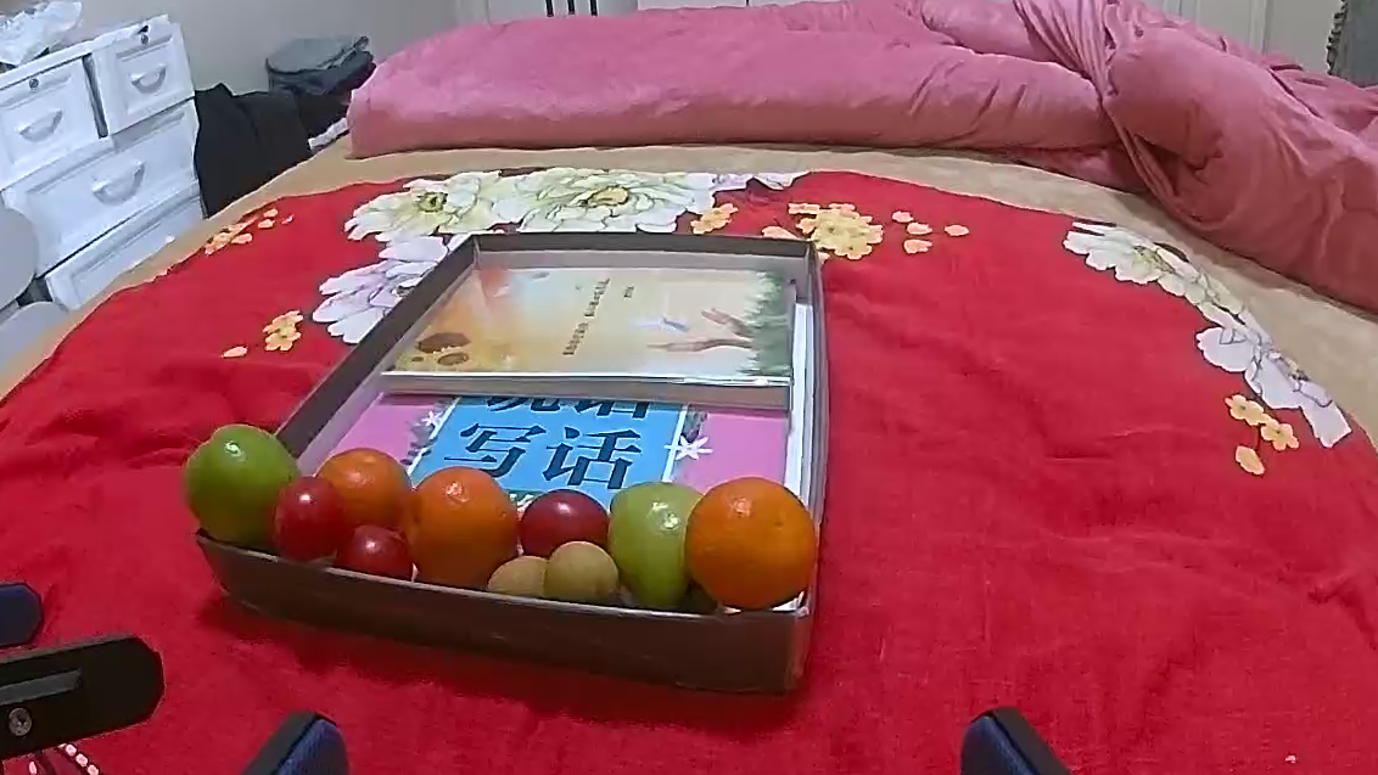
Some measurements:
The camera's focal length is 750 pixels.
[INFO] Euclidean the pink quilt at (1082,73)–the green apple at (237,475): 93.3 cm
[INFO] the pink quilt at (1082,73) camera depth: 67.8 cm
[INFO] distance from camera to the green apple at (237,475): 22.9 cm
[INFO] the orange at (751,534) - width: 3.6 cm
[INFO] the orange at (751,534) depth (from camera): 20.0 cm
